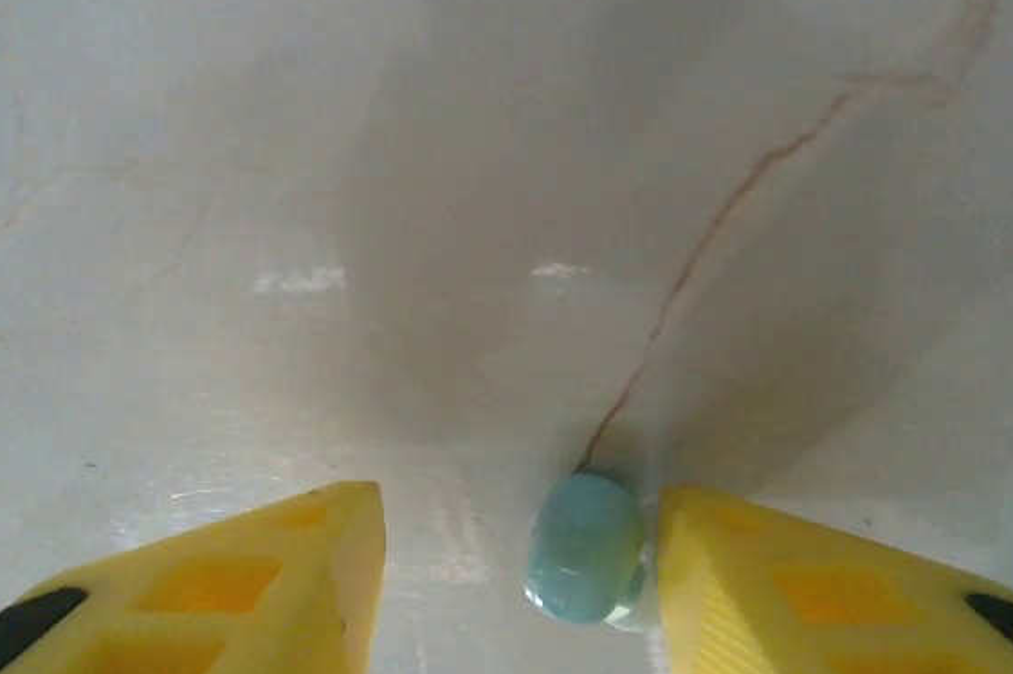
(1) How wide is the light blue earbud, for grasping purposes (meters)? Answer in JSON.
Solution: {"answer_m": 0.014}
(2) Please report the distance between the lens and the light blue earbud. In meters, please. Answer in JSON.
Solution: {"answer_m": 0.088}
